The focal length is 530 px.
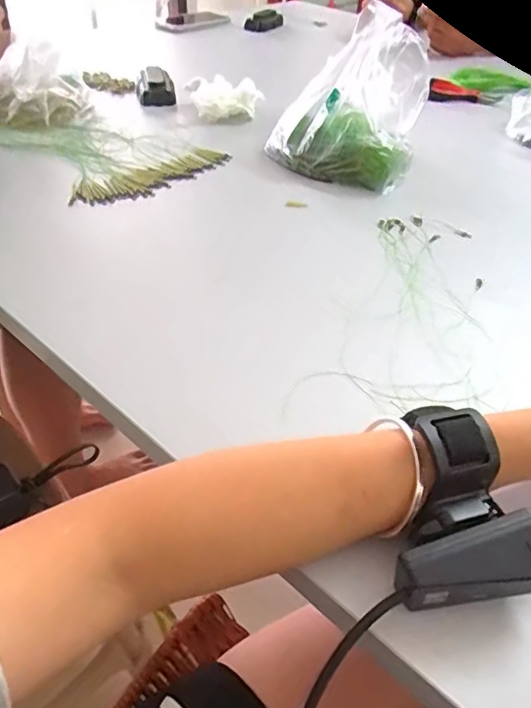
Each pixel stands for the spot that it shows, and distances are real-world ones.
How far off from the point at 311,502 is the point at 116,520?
8.7 cm

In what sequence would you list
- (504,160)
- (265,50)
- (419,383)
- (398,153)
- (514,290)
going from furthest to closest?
(265,50), (504,160), (398,153), (514,290), (419,383)

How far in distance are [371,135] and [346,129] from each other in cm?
3.1

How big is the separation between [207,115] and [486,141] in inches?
14.80

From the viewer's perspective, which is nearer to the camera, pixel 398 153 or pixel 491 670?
pixel 491 670

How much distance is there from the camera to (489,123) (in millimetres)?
756

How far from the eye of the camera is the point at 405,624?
25.4 centimetres

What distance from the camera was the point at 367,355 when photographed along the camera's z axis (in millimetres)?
387

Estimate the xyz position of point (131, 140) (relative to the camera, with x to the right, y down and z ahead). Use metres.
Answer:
(-0.166, -0.265, 0.658)

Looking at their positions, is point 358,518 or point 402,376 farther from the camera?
point 402,376

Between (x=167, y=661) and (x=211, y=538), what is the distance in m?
0.367

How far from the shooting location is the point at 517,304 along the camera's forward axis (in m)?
0.440

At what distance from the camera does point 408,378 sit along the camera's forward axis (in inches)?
14.64

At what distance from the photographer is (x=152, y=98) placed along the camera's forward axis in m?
0.755

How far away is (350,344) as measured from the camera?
1.290 feet

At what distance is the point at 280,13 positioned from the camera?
113.4 cm

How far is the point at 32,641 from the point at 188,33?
119.0cm

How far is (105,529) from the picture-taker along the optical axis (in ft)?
0.738

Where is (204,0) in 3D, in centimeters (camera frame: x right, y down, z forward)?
(-26.3, -152.3, 228.9)

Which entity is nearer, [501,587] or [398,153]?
[501,587]

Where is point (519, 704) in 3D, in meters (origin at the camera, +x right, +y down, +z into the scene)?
(0.116, 0.160, 0.243)

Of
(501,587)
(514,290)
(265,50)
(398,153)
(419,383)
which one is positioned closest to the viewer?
(501,587)

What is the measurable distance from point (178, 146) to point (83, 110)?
152 mm
